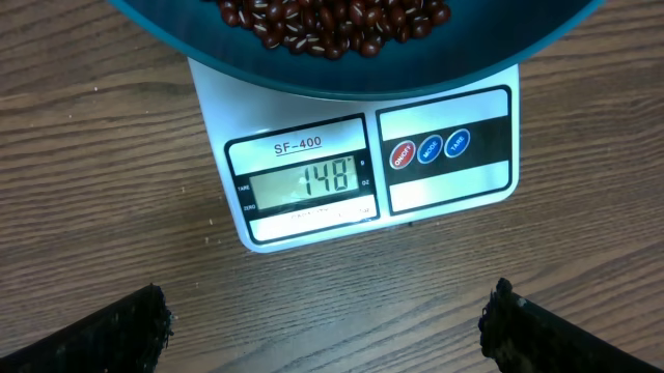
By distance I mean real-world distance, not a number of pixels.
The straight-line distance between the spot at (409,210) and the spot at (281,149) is 3 inches.
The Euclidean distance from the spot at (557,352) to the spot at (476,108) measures 5 inches.
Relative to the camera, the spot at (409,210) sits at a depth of 7 inches.
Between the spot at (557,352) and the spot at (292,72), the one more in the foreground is the spot at (557,352).
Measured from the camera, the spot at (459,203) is 7 inches away.
